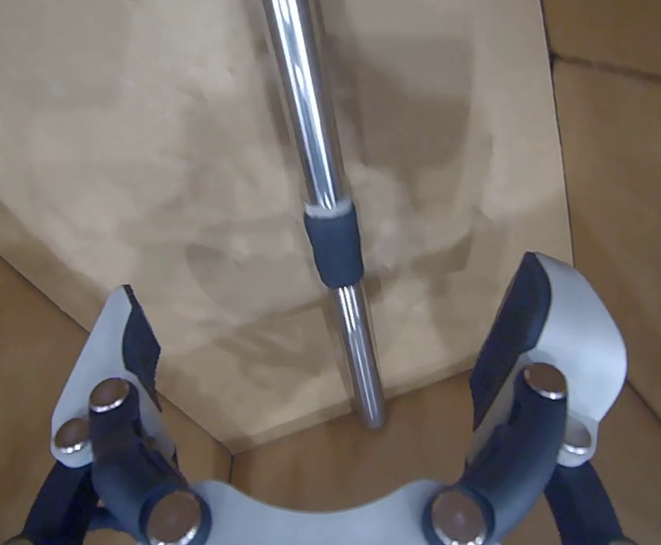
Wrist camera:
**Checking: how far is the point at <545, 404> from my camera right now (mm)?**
72 mm.

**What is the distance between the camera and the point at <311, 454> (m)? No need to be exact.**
0.22 m.

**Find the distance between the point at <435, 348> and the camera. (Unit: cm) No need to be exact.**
20 cm.

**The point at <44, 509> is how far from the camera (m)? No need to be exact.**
0.08 m.

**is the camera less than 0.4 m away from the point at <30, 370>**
Yep.

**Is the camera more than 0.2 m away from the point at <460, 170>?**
Nope.

